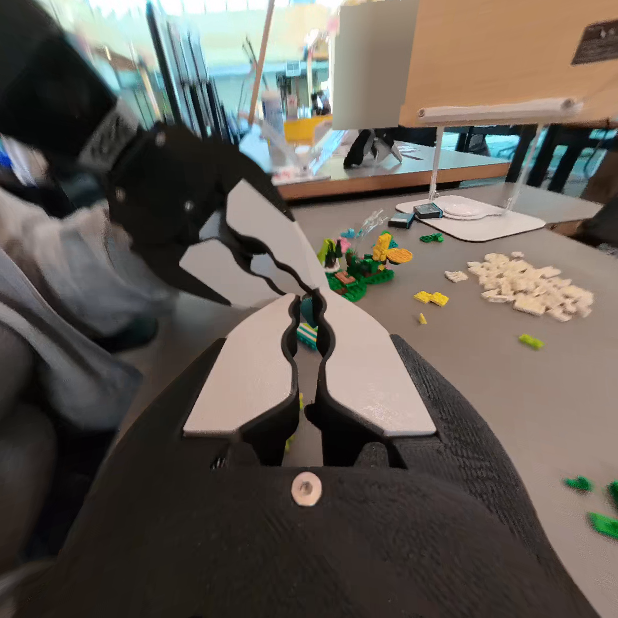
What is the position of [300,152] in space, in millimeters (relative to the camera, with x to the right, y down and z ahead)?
(-35, -672, 1110)

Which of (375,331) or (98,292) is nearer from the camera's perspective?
(375,331)

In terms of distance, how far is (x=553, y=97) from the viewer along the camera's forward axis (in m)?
0.349

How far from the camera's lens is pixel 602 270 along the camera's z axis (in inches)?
12.69

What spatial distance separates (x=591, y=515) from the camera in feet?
0.447

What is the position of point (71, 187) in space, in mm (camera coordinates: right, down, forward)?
(-1377, -705, 1504)

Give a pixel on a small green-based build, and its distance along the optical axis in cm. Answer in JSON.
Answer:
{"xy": [364, 264], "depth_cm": 33.2}

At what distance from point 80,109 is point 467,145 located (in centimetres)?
231.3

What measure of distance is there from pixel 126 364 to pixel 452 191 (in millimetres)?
751

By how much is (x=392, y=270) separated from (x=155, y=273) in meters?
0.280

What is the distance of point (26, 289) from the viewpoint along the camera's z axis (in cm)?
21.4

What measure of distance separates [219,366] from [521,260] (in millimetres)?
410

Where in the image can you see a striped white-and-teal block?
(306, 334)

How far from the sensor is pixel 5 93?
3.14 inches

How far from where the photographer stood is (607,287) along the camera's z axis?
0.293 m

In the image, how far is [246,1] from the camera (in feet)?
14.589

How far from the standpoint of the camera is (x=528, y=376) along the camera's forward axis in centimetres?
21.0

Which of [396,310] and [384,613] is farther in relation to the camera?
[396,310]

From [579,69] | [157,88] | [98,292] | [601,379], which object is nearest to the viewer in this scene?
[601,379]
